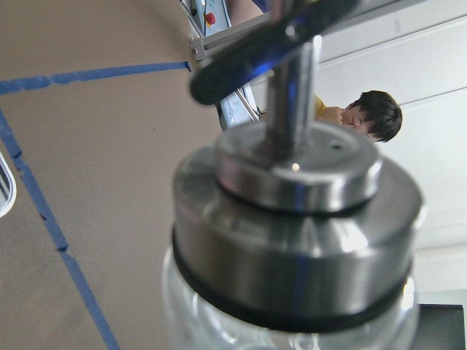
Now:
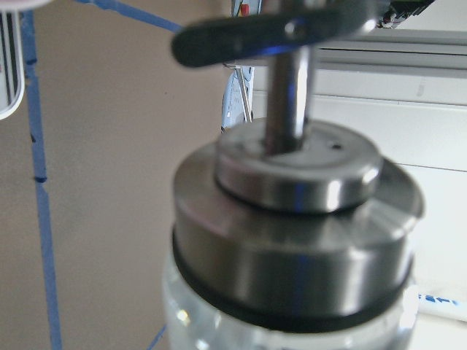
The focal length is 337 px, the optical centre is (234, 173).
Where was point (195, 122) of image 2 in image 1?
[195, 142]
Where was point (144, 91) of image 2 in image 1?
[131, 136]
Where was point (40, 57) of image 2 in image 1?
[24, 148]
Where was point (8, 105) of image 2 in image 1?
[6, 200]
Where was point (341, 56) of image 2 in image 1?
hidden
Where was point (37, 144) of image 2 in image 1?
[49, 220]
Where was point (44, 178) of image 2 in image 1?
[66, 246]
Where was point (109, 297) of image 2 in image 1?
[169, 327]
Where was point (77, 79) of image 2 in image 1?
[64, 152]
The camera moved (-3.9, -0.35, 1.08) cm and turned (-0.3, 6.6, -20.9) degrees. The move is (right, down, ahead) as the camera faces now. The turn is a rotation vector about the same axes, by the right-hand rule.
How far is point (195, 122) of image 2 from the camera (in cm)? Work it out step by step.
Match in image 1: (195, 142)
Lens distortion: small
Without the rotation = (195, 142) rotated by (0.3, -6.6, 20.9) degrees = (170, 120)
Parallax in x = 170 - 195 = -25 px
Pixels from centre = 170 - 234 = -64 px
Depth = (focal length × move right - pixels from centre × move ahead) / parallax = (337 × (-3.9) - (-64) × 1.08) / (-25) = (-1314.3 - (-69.12)) / (-25) = -1245.18 / (-25) = 49.8 cm
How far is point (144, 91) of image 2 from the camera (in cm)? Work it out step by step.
Match in image 1: (131, 136)
Lens distortion: small
Without the rotation = (131, 136) rotated by (0.3, -6.6, 20.9) degrees = (109, 90)
Parallax in x = 109 - 144 = -35 px
Pixels from centre = 109 - 234 = -125 px
Depth = (focal length × move right - pixels from centre × move ahead) / parallax = (337 × (-3.9) - (-125) × 1.08) / (-35) = (-1314.3 - (-135)) / (-35) = -1179.3 / (-35) = 33.7 cm
